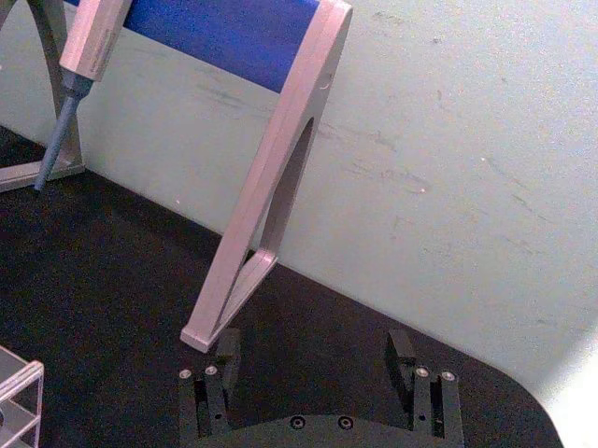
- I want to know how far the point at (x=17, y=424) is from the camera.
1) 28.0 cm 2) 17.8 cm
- 2
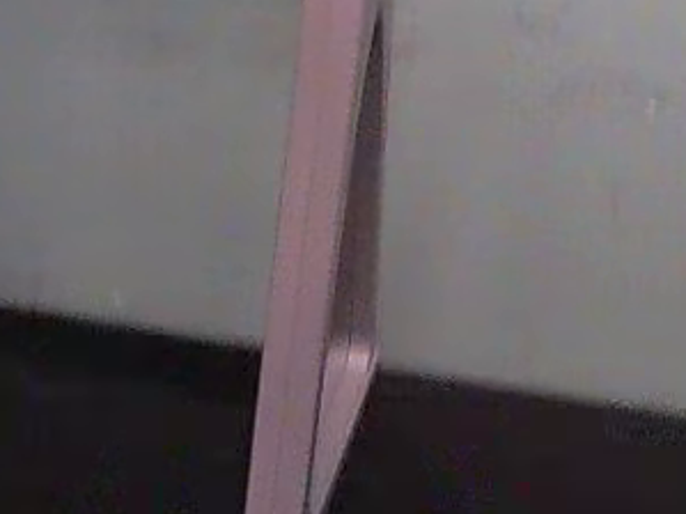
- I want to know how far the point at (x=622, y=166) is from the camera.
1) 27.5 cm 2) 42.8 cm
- 2
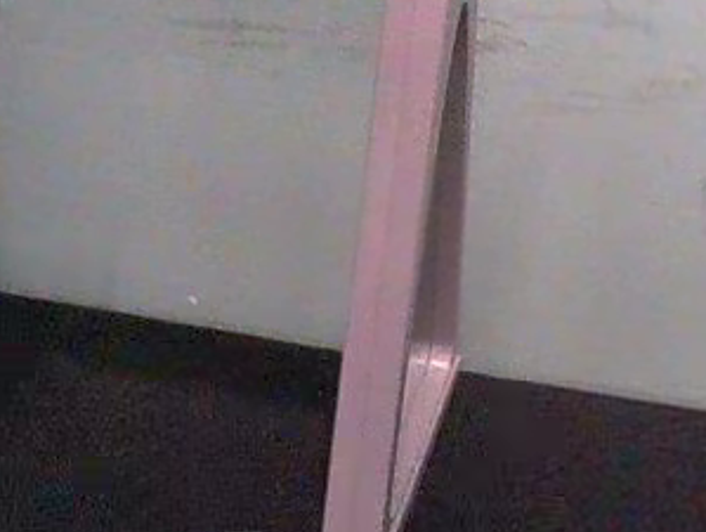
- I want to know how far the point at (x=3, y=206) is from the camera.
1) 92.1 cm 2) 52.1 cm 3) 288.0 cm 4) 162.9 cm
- 2
